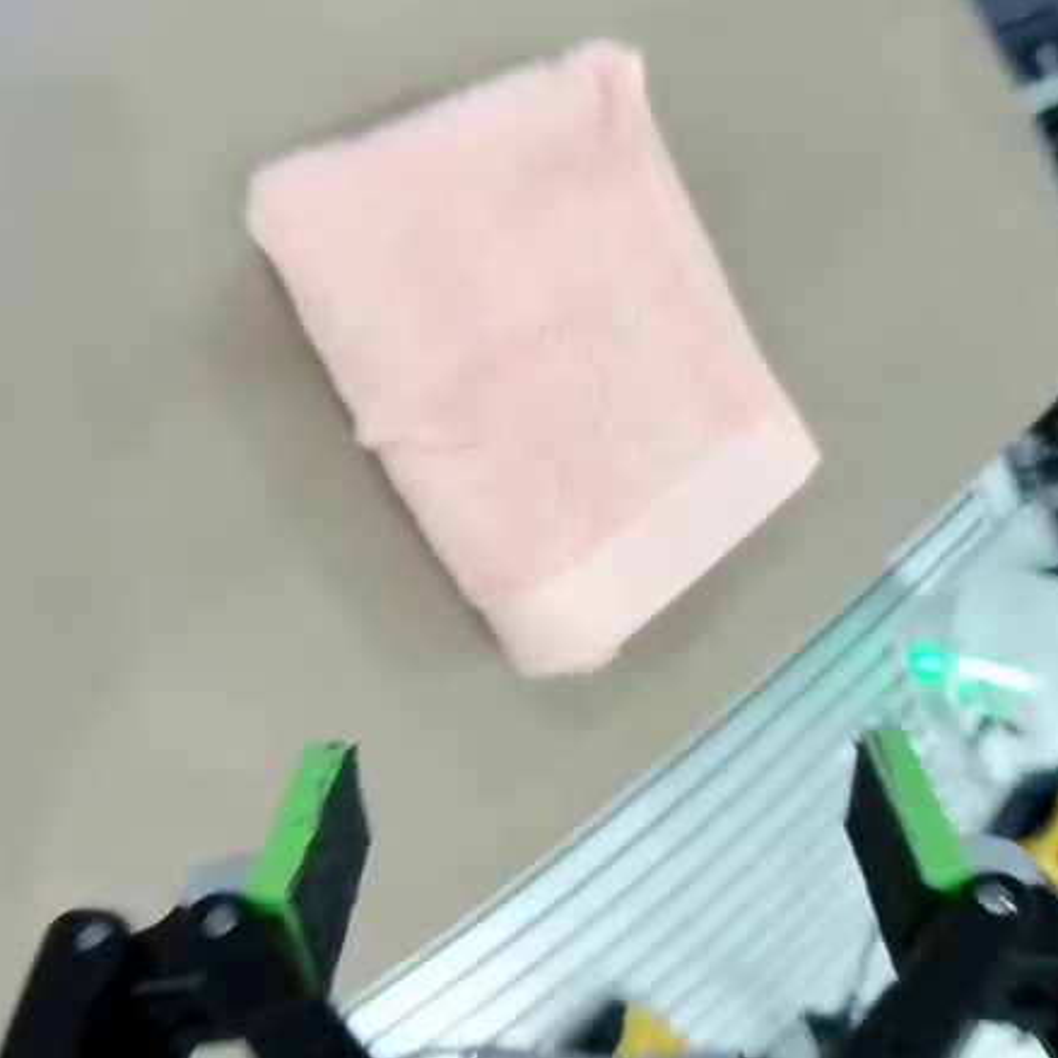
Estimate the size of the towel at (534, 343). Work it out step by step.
Physical size: about 24.1 cm
Endpoints: (429, 110), (657, 613)
Apparent size = sqrt((657 - 429)^2 + (613 - 110)^2) = 552 px
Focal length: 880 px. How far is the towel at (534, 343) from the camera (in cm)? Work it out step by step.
Distance = focal length * physical size / apparent size = 880 * 24.1 / 552 = 38.4 cm
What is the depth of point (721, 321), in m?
0.43
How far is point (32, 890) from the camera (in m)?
0.30
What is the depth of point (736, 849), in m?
0.67
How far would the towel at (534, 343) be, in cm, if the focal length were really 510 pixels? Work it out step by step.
Distance = focal length * physical size / apparent size = 510 * 24.1 / 552 = 22.3 cm
